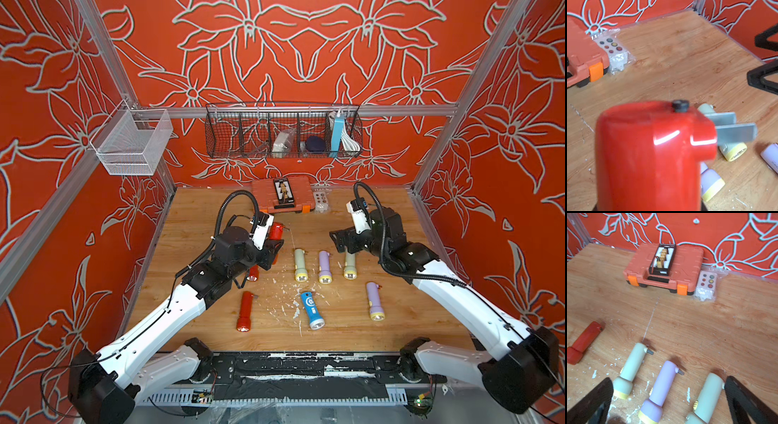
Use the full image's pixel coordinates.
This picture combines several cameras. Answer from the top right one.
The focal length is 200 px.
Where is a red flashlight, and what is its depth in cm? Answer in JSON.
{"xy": [649, 175], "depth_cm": 5.7}
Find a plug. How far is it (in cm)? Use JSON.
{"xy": [734, 127], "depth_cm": 8.0}
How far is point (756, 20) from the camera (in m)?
0.703
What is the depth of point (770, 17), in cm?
66.5
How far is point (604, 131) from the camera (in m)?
0.061
